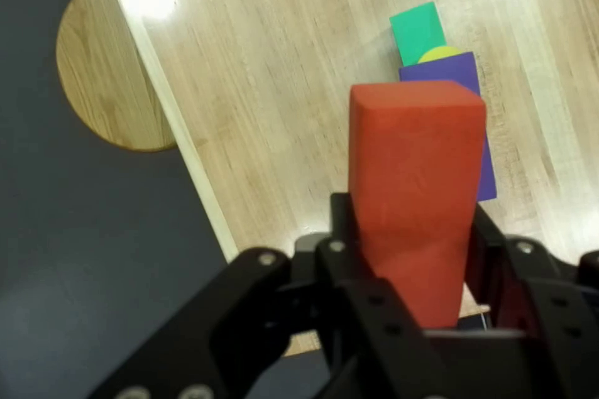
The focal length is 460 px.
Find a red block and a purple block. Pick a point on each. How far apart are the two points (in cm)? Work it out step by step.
Red block: pixel (417, 178), depth ≈ 13.4 cm
Purple block: pixel (442, 70), depth ≈ 23.0 cm
Offset across the image ≈ 6.2 cm
Depth offset = 23.0 − 13.4 = 9.6 cm
Distance = √(offset across the image² + depth offset²) = √(6.2² + 9.6²) = 11.4 cm
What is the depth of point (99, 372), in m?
1.961
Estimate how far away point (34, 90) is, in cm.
172.3
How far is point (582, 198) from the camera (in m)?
0.448
